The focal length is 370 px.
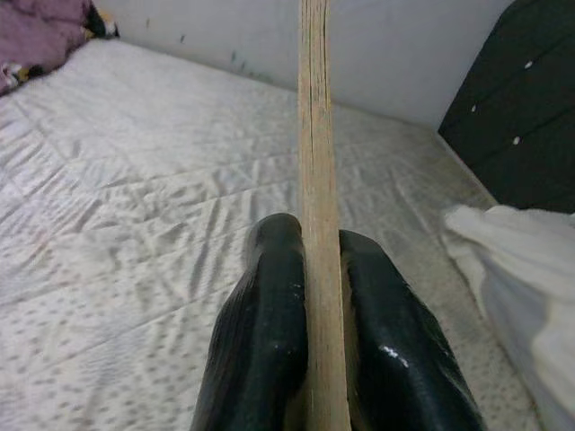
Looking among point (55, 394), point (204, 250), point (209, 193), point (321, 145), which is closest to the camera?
point (321, 145)

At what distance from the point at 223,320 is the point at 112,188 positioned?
0.628 metres

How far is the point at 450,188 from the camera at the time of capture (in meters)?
1.039

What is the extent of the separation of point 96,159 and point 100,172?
0.147 feet

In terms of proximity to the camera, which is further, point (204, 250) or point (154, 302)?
point (204, 250)

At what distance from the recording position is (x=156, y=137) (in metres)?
0.789

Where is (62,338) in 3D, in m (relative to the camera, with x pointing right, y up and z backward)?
(-0.251, -0.134, -0.398)

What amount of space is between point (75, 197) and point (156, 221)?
0.134 metres

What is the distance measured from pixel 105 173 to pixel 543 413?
0.763 m

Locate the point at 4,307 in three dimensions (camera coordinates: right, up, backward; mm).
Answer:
(-323, -102, -409)

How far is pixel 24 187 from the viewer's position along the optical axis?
22.23 inches

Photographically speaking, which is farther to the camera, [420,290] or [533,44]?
[533,44]

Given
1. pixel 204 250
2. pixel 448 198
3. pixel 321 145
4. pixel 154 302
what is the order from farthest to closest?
pixel 448 198
pixel 204 250
pixel 154 302
pixel 321 145

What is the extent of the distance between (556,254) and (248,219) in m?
0.517

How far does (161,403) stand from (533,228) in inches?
26.10

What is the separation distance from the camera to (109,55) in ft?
3.563

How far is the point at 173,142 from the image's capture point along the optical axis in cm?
79.5

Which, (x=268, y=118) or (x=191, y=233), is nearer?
(x=191, y=233)

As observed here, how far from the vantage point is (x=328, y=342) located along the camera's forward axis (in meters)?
0.068

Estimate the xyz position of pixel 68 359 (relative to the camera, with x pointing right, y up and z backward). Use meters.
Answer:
(-0.234, -0.151, -0.383)

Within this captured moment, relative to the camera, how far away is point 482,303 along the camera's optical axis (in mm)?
631

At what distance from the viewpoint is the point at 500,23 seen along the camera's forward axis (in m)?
1.177

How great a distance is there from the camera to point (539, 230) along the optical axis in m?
0.649
